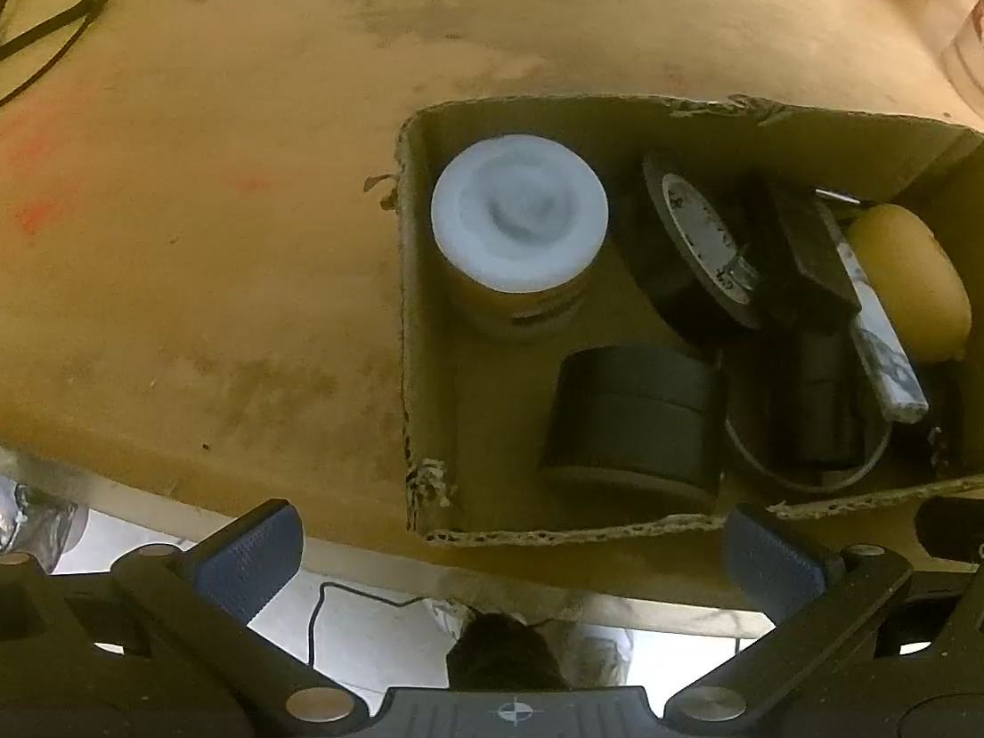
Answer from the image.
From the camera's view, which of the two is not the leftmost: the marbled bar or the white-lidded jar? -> the marbled bar
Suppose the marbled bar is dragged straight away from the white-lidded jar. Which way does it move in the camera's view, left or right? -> right
